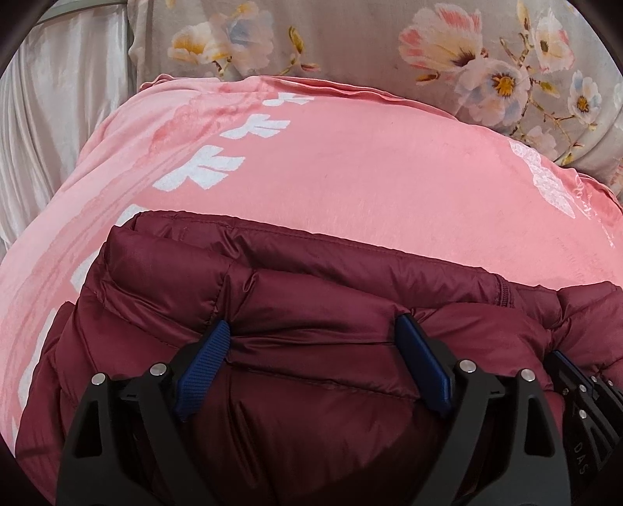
**Length of the straight line joining the pink blanket at <349, 166> and the dark red quilted puffer jacket at <312, 295>?
A: 213 mm
B: 341 mm
C: 548 mm**
A

**Which object has the greater depth, the dark red quilted puffer jacket at <312, 295> or the pink blanket at <349, 166>?
A: the dark red quilted puffer jacket
B: the pink blanket**
B

**does the spot at pixel <144, 94> exceed 270 mm in distance from the camera
A: Yes
B: No**
A

